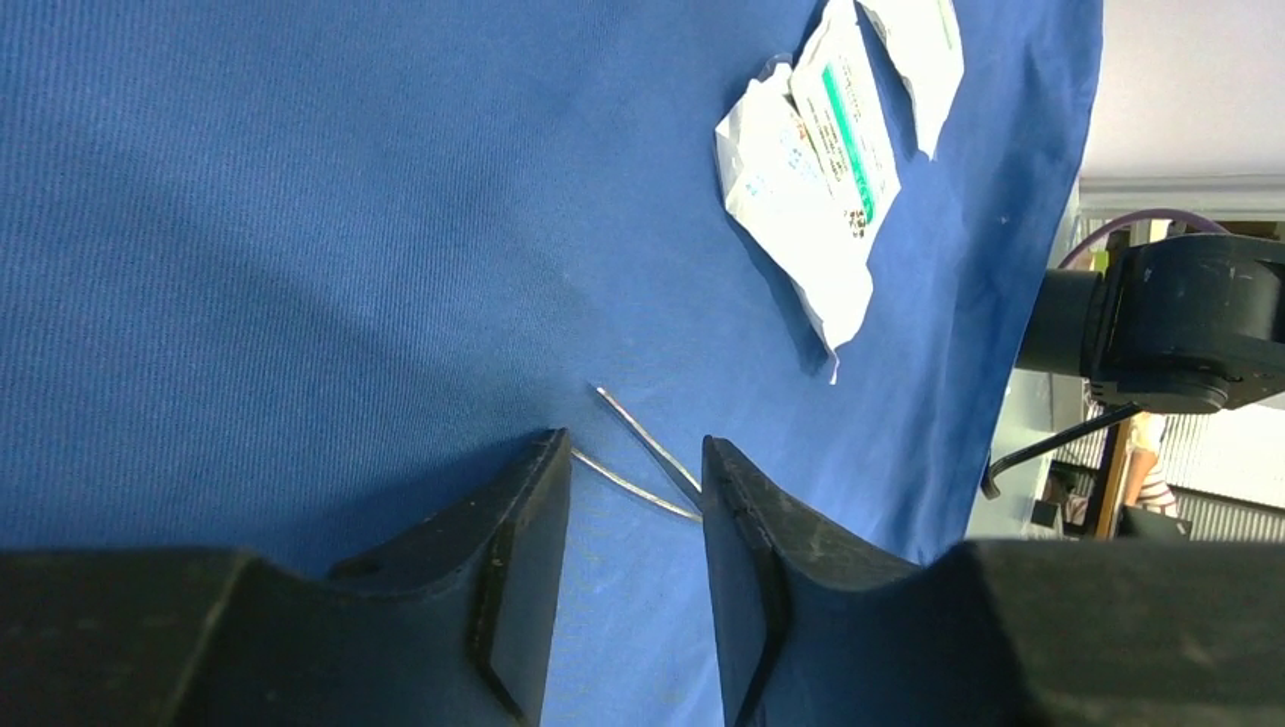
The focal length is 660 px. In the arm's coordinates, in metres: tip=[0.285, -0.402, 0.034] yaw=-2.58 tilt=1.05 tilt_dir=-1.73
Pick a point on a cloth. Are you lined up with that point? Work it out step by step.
Cloth: pixel (367, 227)
Where the gripper would land, going straight down: (592, 436)
Offset right in the image ≈ -0.055 m
Offset up in the image ≈ 0.046 m
Image right, in the arm's axes = (cos(yaw), sin(yaw)) = (cos(-2.58), sin(-2.58)) = (-0.846, -0.533)
Image up, in the arm's axes = (-sin(yaw), cos(yaw)) = (0.533, -0.846)
Move = offset right × image right + offset up × image up = -0.055 × (-0.846, -0.533) + 0.046 × (0.533, -0.846) = (0.071, -0.010) m
Target = tip + move = (0.285, -0.402) + (0.071, -0.010) = (0.356, -0.412) m
Distance to move = √(0.071² + (-0.010)²) = 0.072 m
Lined up (within 0.02 m)? 0.072 ≥ 0.02, so no
